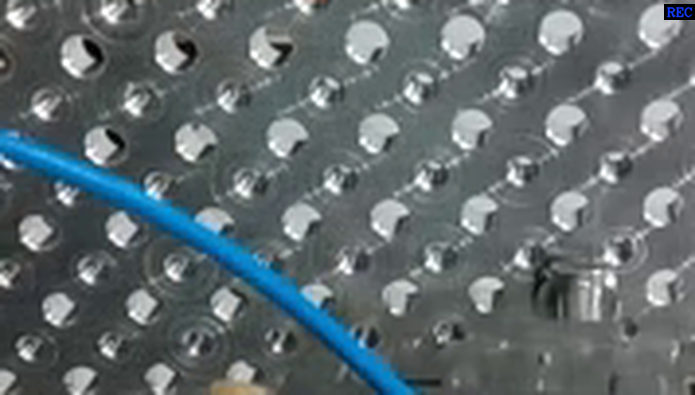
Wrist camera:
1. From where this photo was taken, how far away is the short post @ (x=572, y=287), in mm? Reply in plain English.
Measured from the camera, the short post @ (x=572, y=287) is 242mm away.
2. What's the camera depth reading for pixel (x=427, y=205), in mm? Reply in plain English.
In this image, the depth of pixel (x=427, y=205) is roughly 257mm.
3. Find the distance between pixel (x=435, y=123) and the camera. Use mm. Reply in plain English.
The estimated depth of pixel (x=435, y=123) from the camera is 249mm.
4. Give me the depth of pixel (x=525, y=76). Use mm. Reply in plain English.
The range from the camera to pixel (x=525, y=76) is 243mm.
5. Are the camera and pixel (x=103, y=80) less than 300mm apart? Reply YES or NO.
YES.
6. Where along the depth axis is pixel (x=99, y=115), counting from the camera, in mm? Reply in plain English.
Seen from the camera, pixel (x=99, y=115) lies at a depth of 260mm.
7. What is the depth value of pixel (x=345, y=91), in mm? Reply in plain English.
Pixel (x=345, y=91) is at a depth of 250mm.
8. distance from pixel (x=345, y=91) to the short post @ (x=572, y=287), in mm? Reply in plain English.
A straight line from pixel (x=345, y=91) to the short post @ (x=572, y=287) would be 63mm long.
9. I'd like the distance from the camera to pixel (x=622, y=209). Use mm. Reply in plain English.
Judging by eye, pixel (x=622, y=209) is 251mm from the camera.
